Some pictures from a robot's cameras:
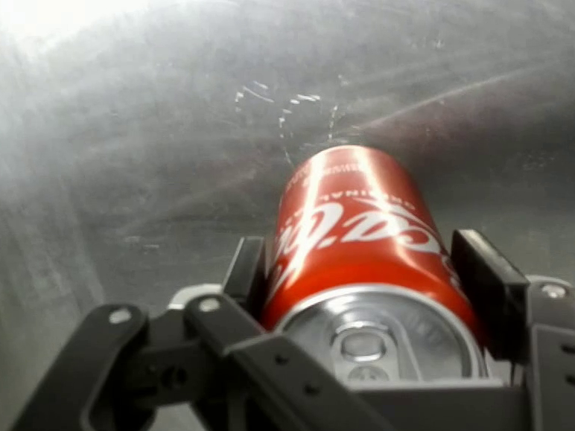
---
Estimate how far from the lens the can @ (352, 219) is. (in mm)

152

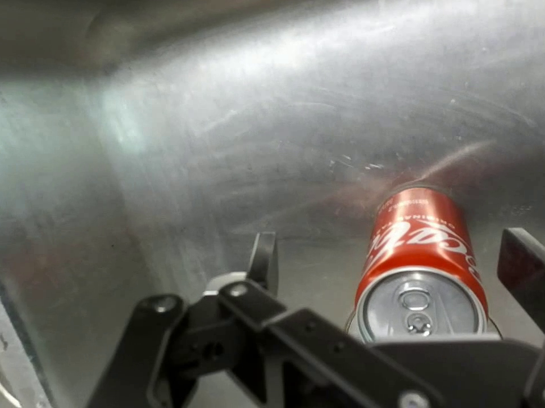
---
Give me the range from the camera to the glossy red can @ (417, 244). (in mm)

182

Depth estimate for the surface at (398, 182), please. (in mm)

258

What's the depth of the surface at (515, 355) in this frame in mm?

83

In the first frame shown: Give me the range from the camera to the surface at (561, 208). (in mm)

215

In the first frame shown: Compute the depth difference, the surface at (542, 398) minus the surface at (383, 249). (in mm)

-57

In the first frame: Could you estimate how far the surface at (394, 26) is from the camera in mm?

202

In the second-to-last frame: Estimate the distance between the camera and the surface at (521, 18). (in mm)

193

